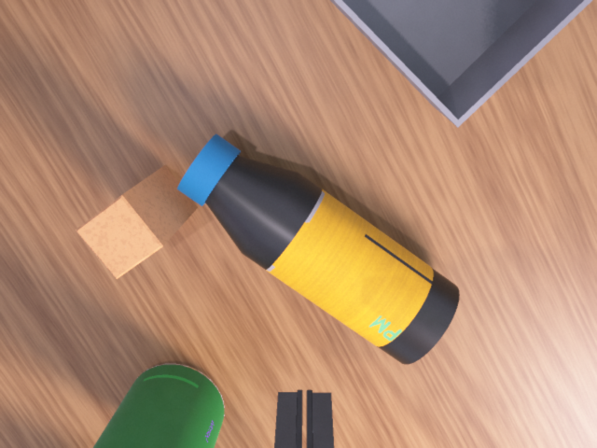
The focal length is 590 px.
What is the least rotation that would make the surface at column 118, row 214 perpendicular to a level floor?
approximately 90 degrees
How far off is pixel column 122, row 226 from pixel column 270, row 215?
approximately 5.9 cm
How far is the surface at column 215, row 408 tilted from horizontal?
approximately 90 degrees
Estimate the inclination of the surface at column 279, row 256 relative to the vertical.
approximately 72 degrees
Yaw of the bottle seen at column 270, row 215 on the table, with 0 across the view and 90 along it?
approximately 35 degrees
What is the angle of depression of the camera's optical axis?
approximately 72 degrees
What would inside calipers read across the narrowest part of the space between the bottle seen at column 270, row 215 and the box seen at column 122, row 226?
approximately 0.7 cm
